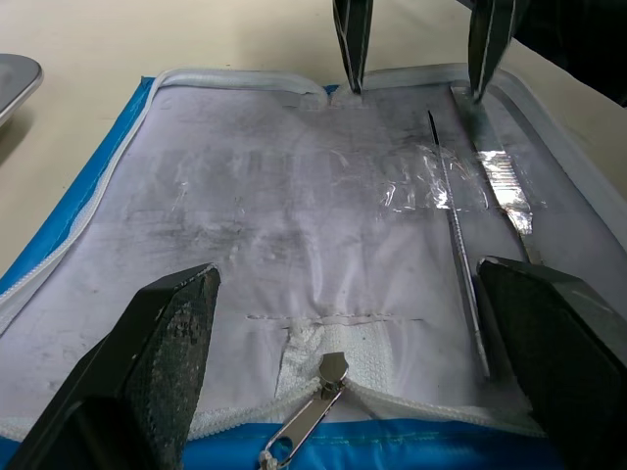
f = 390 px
[request] Which of the slim probe at 458,245 and the spot at pixel 426,451 is the camera farther from? Answer in JSON.
[reply] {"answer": "slim probe at 458,245"}
[request] Estimate the true distance between the slim probe at 458,245 and the spot at pixel 309,263. (Unit: m) Answer in JSON.
[reply] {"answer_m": 0.043}
[request] Can you measure the spot at pixel 247,381 to the spot at pixel 426,451 (m)? Answer in JSON.
[reply] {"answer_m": 0.040}
